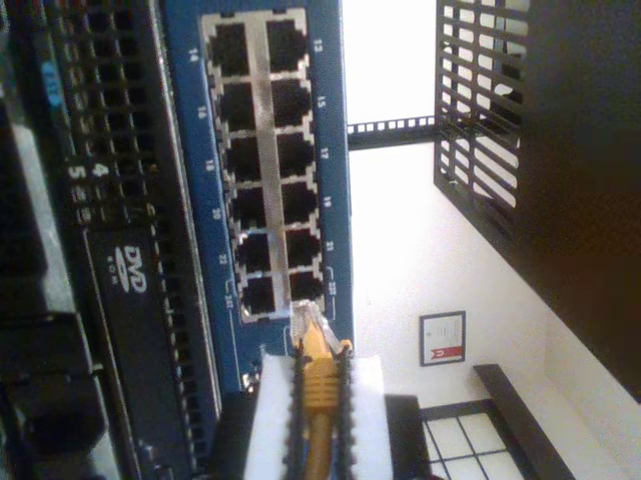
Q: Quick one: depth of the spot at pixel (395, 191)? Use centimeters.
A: 330.6 centimeters
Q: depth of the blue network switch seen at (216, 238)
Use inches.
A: 6.6 inches
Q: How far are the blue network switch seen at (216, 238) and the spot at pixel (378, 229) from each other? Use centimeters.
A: 324.2 centimeters
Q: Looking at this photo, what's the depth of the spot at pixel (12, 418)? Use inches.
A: 6.7 inches
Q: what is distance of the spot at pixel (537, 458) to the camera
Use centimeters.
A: 345.0 centimeters
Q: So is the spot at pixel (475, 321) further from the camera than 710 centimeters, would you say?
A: nope
